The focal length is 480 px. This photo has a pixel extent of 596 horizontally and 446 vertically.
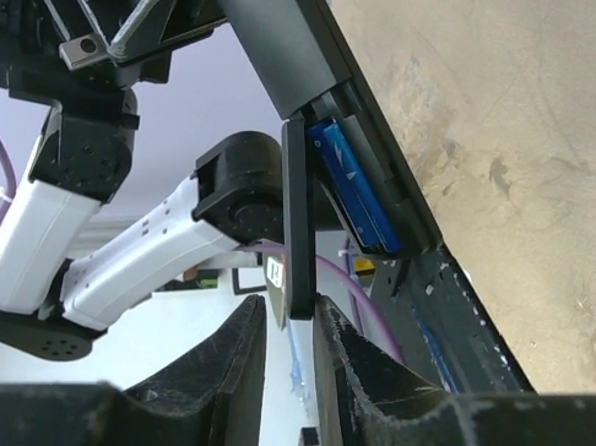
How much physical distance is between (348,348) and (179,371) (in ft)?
0.112

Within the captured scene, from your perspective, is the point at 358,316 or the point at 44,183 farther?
the point at 358,316

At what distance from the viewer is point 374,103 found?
0.133 metres

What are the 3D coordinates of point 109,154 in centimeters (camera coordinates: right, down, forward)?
(-12.9, -4.6, 32.9)

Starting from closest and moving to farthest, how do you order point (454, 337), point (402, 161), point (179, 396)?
point (179, 396), point (402, 161), point (454, 337)

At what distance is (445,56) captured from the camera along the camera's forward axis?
30.9cm

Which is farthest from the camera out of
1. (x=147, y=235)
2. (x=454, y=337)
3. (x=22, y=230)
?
(x=147, y=235)

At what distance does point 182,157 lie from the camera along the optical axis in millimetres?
717

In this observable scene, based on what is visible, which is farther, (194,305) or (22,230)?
(194,305)

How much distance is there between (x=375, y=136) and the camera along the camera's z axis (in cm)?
13.3

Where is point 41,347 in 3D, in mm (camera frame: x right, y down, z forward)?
(-242, 117, 442)

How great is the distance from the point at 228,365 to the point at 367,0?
0.433 meters

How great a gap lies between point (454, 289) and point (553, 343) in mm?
86

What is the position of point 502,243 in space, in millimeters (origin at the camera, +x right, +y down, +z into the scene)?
(108, 11, 256)

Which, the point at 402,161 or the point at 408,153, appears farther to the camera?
the point at 408,153

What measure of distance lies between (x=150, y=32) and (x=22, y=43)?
12.8cm

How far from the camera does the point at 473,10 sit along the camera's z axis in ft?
0.900

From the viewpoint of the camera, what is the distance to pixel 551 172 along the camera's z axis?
8.56 inches

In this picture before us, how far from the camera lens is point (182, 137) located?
0.697 meters

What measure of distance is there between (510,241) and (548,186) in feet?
0.131

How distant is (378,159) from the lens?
0.436 ft

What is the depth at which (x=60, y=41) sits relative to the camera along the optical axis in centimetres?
28.6

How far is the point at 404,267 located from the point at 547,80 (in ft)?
0.592
